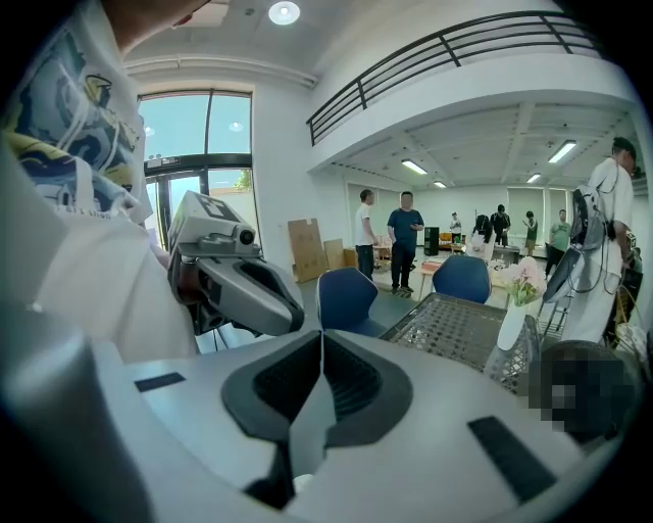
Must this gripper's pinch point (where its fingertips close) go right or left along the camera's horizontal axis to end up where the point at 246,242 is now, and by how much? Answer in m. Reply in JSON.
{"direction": "left", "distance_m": 0.087}

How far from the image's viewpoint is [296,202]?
3291 millimetres

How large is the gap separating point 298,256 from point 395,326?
110.71 inches

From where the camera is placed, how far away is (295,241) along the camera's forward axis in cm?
319.7

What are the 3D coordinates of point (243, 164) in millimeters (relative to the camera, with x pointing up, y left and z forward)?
(1956, 1740, 2720)

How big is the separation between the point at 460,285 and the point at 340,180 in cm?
379.4

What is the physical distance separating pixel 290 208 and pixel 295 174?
31.86 inches

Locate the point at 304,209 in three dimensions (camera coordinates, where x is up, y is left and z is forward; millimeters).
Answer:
(1105, 497, 3424)

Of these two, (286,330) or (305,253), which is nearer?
(286,330)

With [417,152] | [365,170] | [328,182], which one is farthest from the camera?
[365,170]

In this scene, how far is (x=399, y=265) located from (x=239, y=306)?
9.589 ft

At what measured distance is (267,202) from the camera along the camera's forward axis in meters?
2.957

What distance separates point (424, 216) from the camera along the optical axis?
5.443 metres

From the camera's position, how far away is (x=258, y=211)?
291.2 centimetres

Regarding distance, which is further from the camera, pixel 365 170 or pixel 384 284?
pixel 365 170

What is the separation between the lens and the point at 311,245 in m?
3.403

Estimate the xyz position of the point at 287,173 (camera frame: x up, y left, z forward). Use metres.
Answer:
(1.851, 0.850, 3.058)

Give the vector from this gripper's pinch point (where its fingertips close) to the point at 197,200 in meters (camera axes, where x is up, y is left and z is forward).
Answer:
(0.117, 0.136, 0.029)

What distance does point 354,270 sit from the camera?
1.089 m

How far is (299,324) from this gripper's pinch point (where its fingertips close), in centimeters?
1.4

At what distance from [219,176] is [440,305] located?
3947 mm

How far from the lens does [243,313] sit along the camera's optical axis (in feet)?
0.341

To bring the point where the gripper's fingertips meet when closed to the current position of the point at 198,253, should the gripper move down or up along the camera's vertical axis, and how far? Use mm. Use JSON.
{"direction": "up", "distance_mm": 57}

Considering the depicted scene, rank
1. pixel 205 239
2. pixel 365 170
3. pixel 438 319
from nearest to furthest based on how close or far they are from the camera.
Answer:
pixel 205 239 → pixel 438 319 → pixel 365 170

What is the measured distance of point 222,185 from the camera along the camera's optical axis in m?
2.694

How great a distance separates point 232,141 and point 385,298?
173.32 inches

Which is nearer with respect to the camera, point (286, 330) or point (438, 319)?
point (286, 330)
